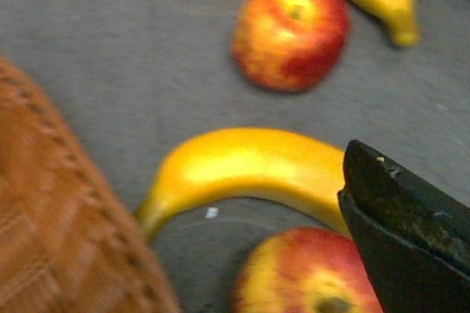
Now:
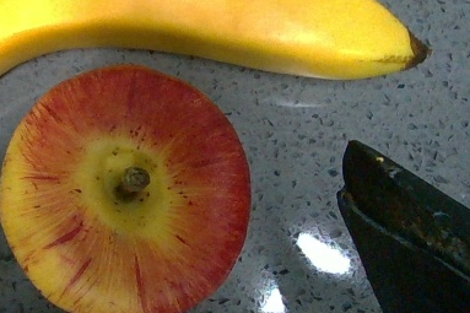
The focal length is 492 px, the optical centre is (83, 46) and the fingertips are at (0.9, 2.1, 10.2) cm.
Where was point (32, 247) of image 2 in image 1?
[266, 309]
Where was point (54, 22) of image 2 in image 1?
[292, 184]
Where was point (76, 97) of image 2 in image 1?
[316, 241]
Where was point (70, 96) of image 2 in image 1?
[313, 238]
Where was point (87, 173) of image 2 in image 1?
[308, 287]
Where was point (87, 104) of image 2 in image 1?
[322, 248]
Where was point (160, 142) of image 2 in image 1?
[360, 293]
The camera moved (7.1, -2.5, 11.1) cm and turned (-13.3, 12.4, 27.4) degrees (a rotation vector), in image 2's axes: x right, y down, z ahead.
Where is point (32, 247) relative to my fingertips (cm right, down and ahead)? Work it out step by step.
In image 1: (266, 309)
Lens distortion: small
Corrected for the turn = (266, 309) rotated by (13.3, -12.4, -27.4) degrees = (208, 95)
Disparity in x = 208 - 32 = 176 px
Pixels from centre = 208 - 83 = 125 px
Depth = (focal length * move right - pixels from centre * move ahead) / disparity = (492 * 7.1 - 125 * 11.1) / 176 = (3493.2 - 1387.5) / 176 = 2105.7 / 176 = 12.0 cm
Right of the camera = (x - centre x) * depth / focal length = (32 - 83) * 12.0 / 492 = -1.2 cm
Down from the camera = (y - centre y) * depth / focal length = (247 - 46) * 12.0 / 492 = 4.9 cm
From the fingertips = (right, down, depth) - fingertips = (-1.2, 4.9, 12.0) - (0.9, 2.1, 10.2) = (-2.1, 2.8, 1.8) cm
If I closed now, would that point be between the fingertips? no
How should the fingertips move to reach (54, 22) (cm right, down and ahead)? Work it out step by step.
In image 1: (292, 184)
Lens distortion: small
Corrected for the turn = (292, 184) rotated by (13.3, -12.4, -27.4) degrees = (186, -13)
Disparity in x = 186 - 54 = 132 px
Pixels from centre = 186 - 83 = 103 px
Depth = (focal length * move right - pixels from centre * move ahead) / disparity = (492 * 7.1 - 103 * 11.1) / 132 = (3493.2 - 1143.3) / 132 = 2349.9 / 132 = 17.8 cm
Right of the camera = (x - centre x) * depth / focal length = (54 - 83) * 17.8 / 492 = -1.0 cm
Down from the camera = (y - centre y) * depth / focal length = (22 - 46) * 17.8 / 492 = -0.9 cm
From the fingertips = (right, down, depth) - fingertips = (-1.0, -0.9, 17.8) - (0.9, 2.1, 10.2) = (-1.9, -3.0, 7.6) cm
If I closed now, would that point be between the fingertips? no
